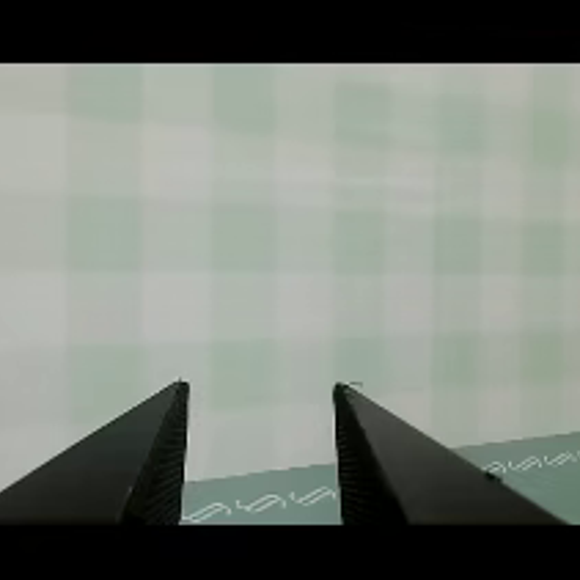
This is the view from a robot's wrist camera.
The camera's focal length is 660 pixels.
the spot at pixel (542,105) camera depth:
463 mm
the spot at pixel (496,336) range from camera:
452 mm
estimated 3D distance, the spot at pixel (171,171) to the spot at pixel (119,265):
57 mm
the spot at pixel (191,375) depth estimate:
357 mm
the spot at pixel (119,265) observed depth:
339 mm
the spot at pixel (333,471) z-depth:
399 mm
